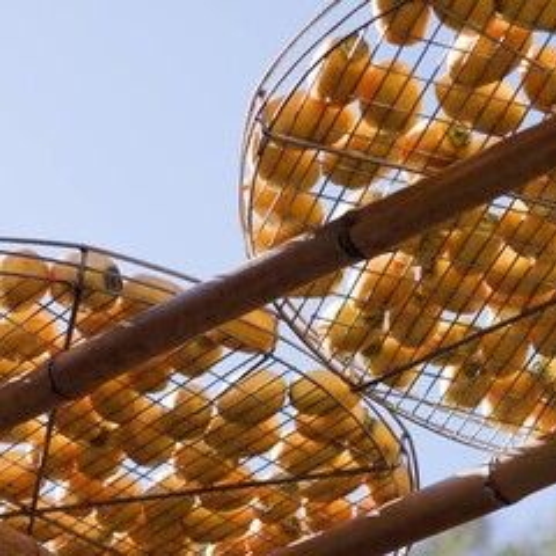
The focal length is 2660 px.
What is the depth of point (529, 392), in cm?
202.5
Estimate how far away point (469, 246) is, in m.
1.907
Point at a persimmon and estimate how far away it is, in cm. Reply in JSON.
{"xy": [306, 116], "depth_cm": 185.0}
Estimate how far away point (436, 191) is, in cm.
176.5
